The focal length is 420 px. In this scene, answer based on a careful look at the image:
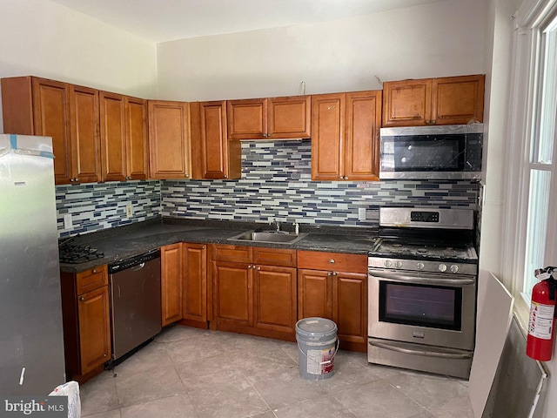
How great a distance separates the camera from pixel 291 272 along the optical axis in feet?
11.8

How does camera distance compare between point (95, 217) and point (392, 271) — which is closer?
point (392, 271)

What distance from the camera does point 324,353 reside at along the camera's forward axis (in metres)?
3.07

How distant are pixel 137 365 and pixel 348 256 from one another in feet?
6.14

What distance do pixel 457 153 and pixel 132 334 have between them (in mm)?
2889

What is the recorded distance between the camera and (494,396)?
7.00 feet

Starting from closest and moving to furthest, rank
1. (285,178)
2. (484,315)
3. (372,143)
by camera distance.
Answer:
(484,315), (372,143), (285,178)

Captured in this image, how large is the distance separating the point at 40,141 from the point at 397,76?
2.82 metres

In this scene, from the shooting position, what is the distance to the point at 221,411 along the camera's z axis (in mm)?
2717

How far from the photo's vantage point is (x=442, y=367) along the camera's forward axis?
309cm

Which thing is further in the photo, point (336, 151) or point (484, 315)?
point (336, 151)

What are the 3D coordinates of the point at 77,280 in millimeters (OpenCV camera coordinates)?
(-1354, 485, 2865)

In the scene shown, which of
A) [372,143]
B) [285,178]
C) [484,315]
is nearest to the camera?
[484,315]

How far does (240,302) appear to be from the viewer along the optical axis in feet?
12.5

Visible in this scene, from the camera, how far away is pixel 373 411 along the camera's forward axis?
2.70 metres

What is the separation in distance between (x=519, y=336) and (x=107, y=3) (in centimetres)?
363

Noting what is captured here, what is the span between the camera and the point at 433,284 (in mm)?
3064

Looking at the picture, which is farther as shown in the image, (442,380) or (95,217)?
(95,217)

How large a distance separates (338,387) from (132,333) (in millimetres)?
1665

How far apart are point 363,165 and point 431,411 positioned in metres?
1.87

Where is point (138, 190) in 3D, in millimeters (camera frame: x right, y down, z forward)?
(-1441, -193, 4379)

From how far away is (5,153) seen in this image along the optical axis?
7.26ft

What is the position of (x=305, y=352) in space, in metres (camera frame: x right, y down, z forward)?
(0.20, 1.04, 3.10)
